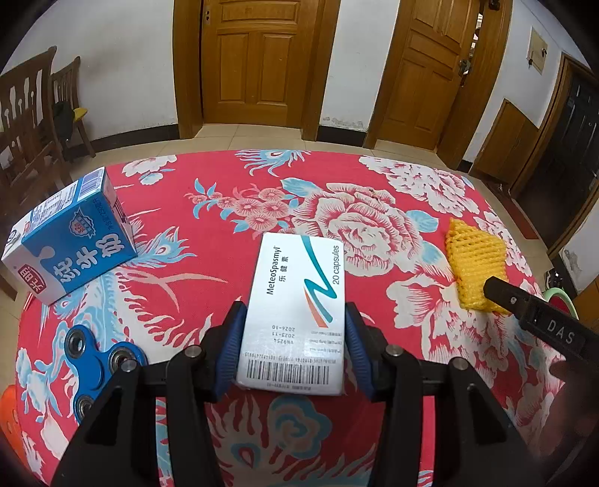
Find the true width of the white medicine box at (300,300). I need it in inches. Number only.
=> 1.9
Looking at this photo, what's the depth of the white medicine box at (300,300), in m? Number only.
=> 0.114
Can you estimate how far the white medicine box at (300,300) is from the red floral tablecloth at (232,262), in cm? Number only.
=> 6.1
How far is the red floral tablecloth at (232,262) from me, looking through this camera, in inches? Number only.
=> 6.0
